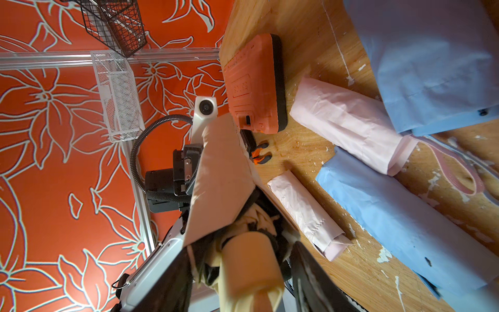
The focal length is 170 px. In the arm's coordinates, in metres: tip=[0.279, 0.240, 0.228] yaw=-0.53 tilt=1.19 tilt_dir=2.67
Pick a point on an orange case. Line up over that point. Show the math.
Orange case: pixel (253, 72)
Going straight down, the gripper lands at: (459, 166)
Offset right in the picture ≈ -0.326 m
Offset up in the picture ≈ 0.043 m
Picture right, in the arm's axes = (cos(yaw), sin(yaw)) = (cos(-0.53), sin(-0.53)) = (0.863, -0.506)
Picture up, in the arm's axes = (-sin(yaw), cos(yaw)) = (0.506, 0.863)
Move = offset right × picture right + offset up × picture up = -0.326 × (0.863, -0.506) + 0.043 × (0.506, 0.863) = (-0.260, 0.202) m
Goal = tip + move = (0.279, 0.240) + (-0.260, 0.202) = (0.019, 0.442) m
Distance to move = √((-0.260)² + 0.202²) = 0.329 m
Lined up to begin with (within 0.02 m)? 0.329 ≥ 0.02, so no
